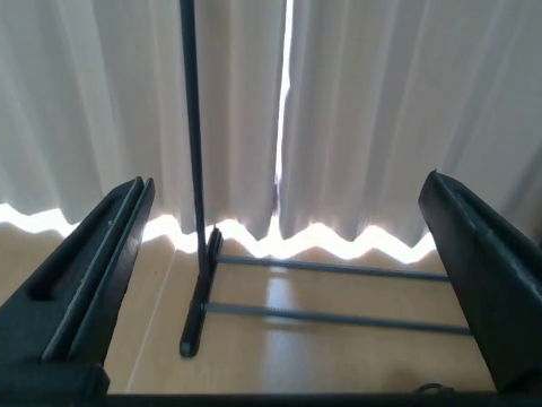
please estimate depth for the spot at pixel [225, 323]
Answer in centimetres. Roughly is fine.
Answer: Approximately 90 centimetres.
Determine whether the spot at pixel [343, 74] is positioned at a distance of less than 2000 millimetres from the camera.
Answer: Yes.
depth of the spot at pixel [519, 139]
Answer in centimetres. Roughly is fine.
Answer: Approximately 88 centimetres.
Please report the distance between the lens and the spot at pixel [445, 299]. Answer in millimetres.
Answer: Approximately 978 millimetres.
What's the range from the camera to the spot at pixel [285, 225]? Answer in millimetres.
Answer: Approximately 1056 millimetres.
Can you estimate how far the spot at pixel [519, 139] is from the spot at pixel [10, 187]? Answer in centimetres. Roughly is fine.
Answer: Approximately 137 centimetres.
